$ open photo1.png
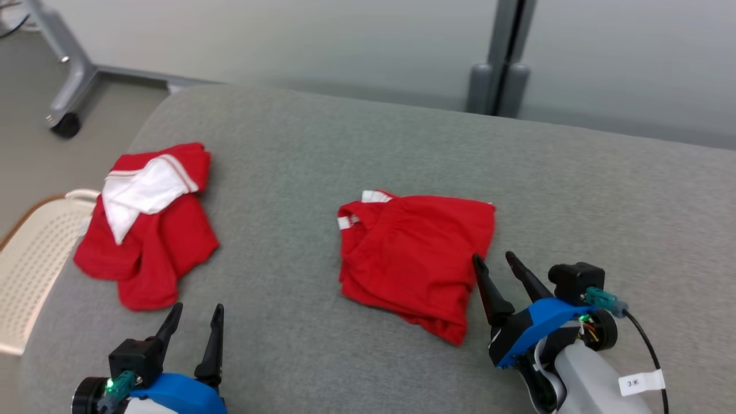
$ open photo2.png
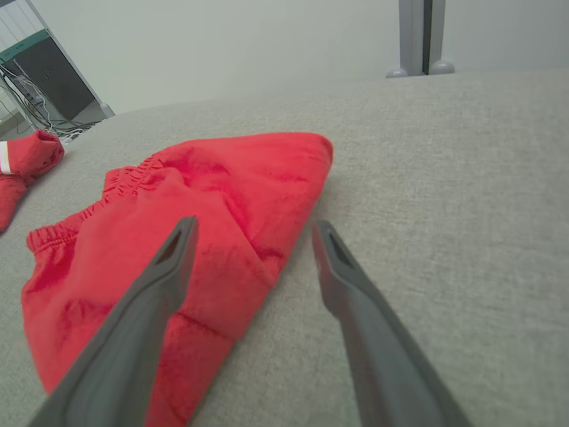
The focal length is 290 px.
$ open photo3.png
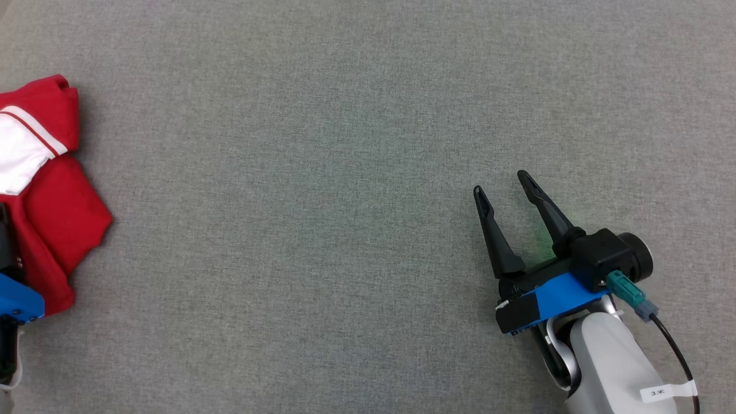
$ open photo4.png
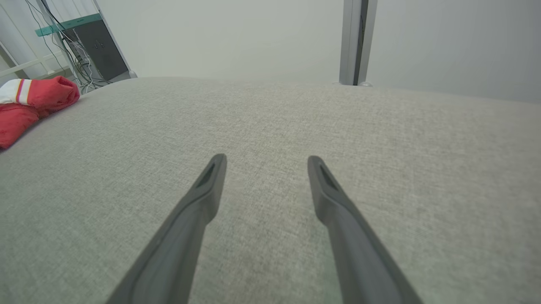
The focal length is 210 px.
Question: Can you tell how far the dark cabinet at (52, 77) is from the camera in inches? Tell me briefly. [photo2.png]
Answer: About 60.9 inches.

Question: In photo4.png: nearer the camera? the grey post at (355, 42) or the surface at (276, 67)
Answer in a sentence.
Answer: I'd say the grey post at (355, 42).

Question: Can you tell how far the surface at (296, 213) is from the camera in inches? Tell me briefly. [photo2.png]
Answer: 5.5 inches.

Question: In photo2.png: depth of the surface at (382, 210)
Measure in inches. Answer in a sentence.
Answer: It's roughly 6.4 inches from the lens.

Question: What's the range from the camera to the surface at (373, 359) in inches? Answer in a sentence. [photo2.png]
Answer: The surface at (373, 359) sits about 2.5 inches away.

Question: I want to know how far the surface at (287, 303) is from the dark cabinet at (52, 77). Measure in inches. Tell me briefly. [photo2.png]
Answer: About 84.6 inches apart.

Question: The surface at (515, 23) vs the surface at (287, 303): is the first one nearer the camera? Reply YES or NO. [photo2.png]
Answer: NO

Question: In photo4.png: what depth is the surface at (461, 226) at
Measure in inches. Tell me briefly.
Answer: Roughly 3.8 inches from the viewpoint.

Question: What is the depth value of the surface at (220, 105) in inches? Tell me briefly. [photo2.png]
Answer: Roughly 13.9 inches.

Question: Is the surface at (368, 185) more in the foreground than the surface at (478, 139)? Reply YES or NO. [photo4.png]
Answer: YES

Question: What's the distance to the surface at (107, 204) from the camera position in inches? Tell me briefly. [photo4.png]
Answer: 5.5 inches, roughly.

